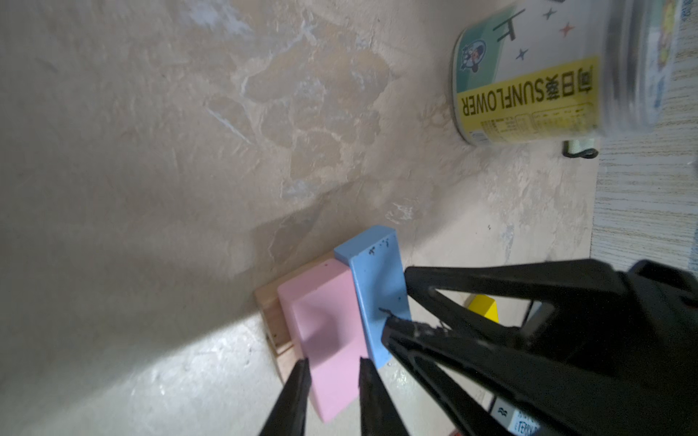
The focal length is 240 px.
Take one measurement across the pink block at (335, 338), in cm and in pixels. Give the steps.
Real size ≈ 3.1 cm
Opposite edges: (296, 350), (363, 330)
Apparent size = √((363 − 296)² + (350 − 330)²) = 70 px
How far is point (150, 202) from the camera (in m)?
0.088
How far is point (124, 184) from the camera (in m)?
0.084
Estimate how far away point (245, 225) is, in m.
0.107
